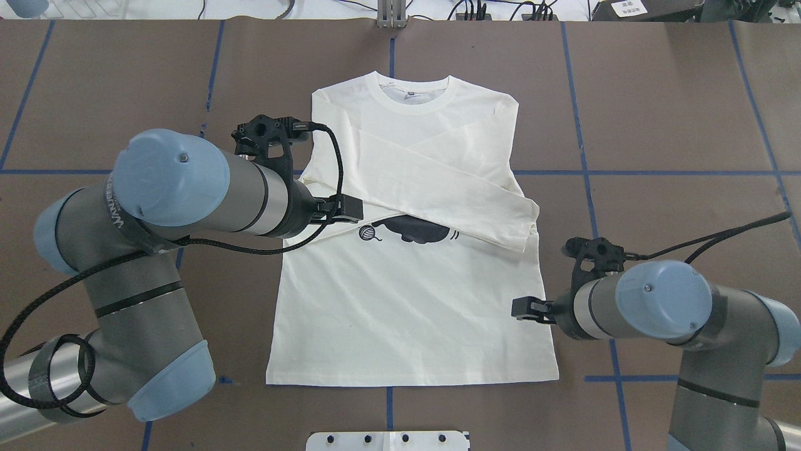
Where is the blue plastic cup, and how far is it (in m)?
(24, 9), 1.077 m
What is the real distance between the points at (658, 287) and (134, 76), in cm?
108.4
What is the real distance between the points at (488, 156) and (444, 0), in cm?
56.5
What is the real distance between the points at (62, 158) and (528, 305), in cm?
95.3
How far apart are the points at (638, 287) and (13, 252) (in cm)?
104.3
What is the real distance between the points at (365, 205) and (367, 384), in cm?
33.0
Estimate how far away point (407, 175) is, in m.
0.891
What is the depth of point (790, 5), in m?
1.185
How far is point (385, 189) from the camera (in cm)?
87.5
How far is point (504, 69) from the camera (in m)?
0.989
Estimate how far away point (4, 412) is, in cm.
38.8
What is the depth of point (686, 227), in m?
0.859
